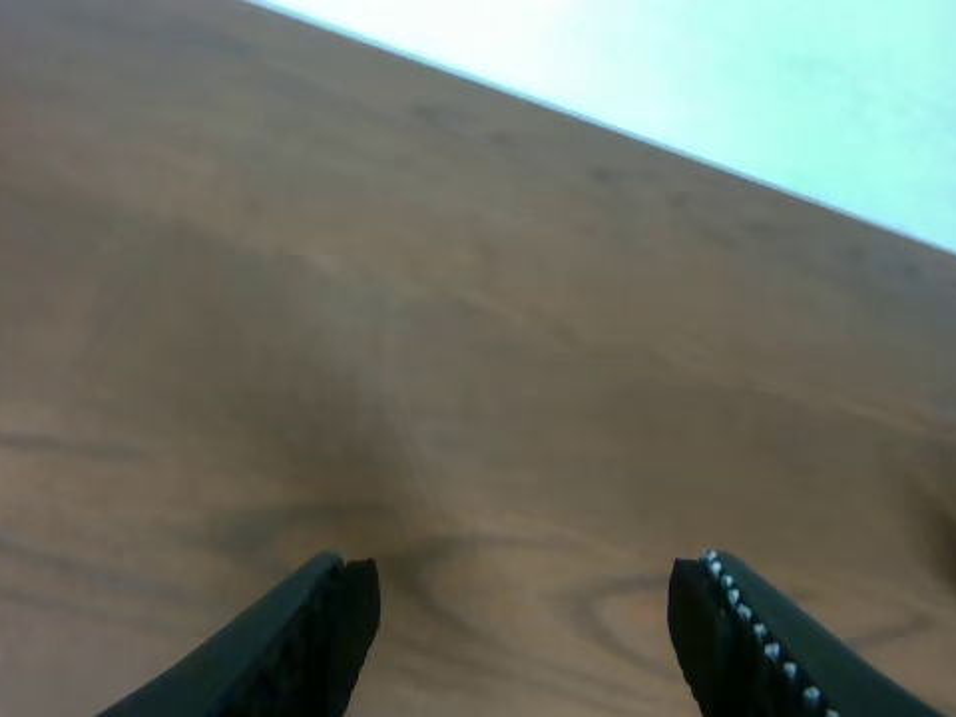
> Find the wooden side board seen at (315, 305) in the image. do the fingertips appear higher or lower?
lower
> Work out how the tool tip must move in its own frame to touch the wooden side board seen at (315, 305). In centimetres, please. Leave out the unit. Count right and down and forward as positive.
[-15.5, 10.1, 37.1]
